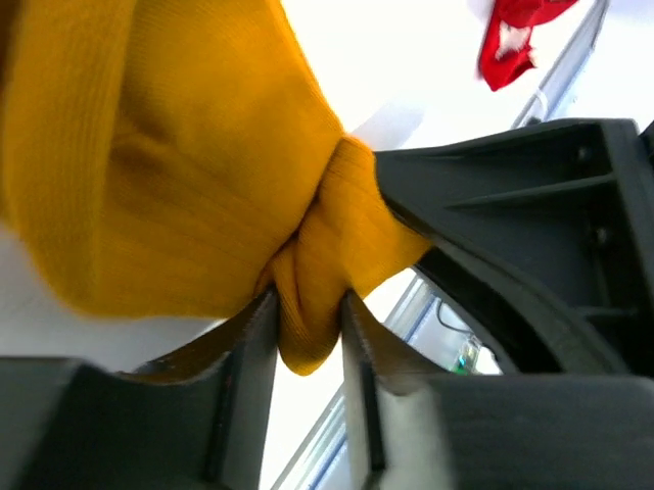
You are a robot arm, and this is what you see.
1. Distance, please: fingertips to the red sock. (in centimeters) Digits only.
18.9
